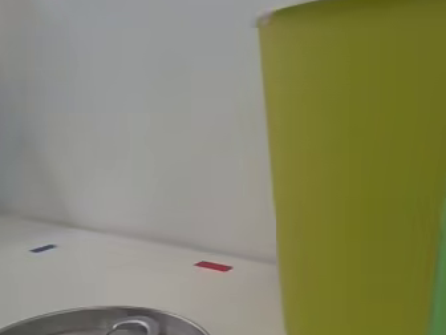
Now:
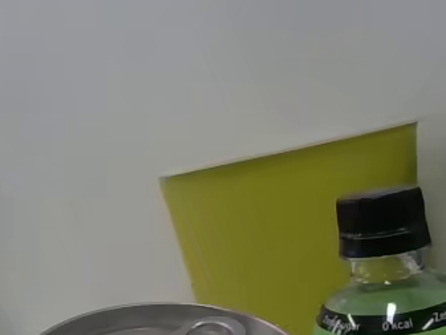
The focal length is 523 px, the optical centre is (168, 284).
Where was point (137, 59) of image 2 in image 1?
out of view
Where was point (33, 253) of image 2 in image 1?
[97, 121]
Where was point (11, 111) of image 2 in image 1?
out of view
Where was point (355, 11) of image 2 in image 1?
out of view
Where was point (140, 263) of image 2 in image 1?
[208, 146]
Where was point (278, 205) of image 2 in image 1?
[404, 56]
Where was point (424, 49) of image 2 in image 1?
out of view
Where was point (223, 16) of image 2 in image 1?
out of view
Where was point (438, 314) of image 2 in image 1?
out of view
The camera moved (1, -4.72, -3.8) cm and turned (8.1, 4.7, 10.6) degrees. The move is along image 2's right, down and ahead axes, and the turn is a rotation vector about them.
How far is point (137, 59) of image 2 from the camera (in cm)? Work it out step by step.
In image 1: out of view, so can't triangulate
Depth by eye ≈ 55.6 cm
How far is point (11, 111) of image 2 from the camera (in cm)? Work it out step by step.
In image 1: out of view, so can't triangulate
Depth by eye ≈ 69.1 cm
